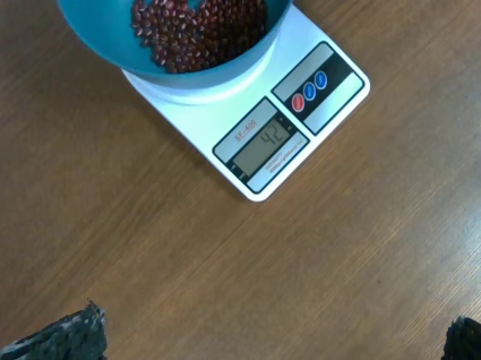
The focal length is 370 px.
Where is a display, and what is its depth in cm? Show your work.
Location: (274, 135)
Endpoints: (240, 168), (281, 127)
Size in the image = sqrt((281 - 240)^2 + (168 - 127)^2) = 58 px
Physical size: about 5.1 cm
Distance = focal length * physical size / size in the image = 370 * 5.1 / 58 = 32.5 cm
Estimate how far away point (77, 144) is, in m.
0.334
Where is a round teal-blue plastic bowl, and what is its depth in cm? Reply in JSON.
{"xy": [97, 17], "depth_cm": 27.6}
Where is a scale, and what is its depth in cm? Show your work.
Location: (256, 120)
Endpoints: (189, 141), (309, 20)
Size in the image = sqrt((309 - 189)^2 + (141 - 20)^2) = 170 px
Physical size: about 15.2 cm
Distance = focal length * physical size / size in the image = 370 * 15.2 / 170 = 33.1 cm
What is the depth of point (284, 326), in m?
0.320
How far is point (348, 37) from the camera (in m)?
0.350
